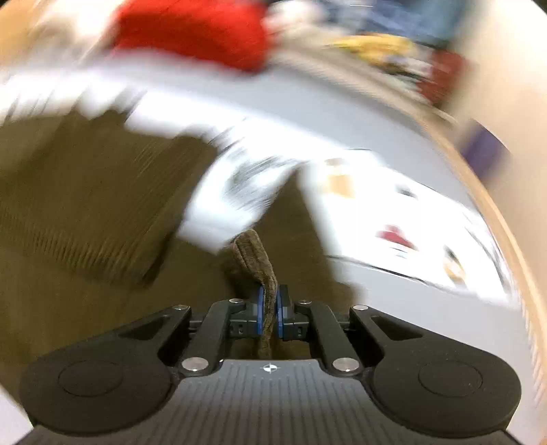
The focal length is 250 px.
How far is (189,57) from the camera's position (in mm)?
683

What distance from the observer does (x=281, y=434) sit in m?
0.037

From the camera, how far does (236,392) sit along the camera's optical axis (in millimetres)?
49

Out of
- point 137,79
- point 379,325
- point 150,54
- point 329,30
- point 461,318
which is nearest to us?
point 379,325

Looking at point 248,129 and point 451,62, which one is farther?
point 451,62

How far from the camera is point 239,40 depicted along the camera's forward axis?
2.032ft

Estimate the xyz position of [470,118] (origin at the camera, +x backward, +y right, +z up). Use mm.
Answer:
(-953, 1045, 585)

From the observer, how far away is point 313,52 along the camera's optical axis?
3.434ft

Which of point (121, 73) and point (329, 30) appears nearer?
point (121, 73)

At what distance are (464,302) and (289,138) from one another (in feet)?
1.531

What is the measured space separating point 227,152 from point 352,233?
0.803 feet

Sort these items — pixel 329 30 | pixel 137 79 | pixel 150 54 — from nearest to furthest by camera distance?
pixel 137 79 < pixel 150 54 < pixel 329 30

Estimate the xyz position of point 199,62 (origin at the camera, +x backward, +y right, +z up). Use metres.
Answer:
(-0.697, -0.240, 0.552)

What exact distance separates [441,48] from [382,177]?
1457 mm

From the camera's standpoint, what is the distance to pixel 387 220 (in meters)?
0.418

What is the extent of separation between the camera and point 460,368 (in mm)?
47

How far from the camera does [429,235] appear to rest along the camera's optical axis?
0.429 m

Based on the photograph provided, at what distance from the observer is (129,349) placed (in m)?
0.059

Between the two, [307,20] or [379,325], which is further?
[307,20]

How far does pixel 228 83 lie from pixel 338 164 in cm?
44.2

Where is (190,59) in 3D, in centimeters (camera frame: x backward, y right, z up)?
(-68.6, -27.3, 56.7)

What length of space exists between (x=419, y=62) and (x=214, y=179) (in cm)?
143.7

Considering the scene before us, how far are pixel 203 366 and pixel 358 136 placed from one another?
0.709m
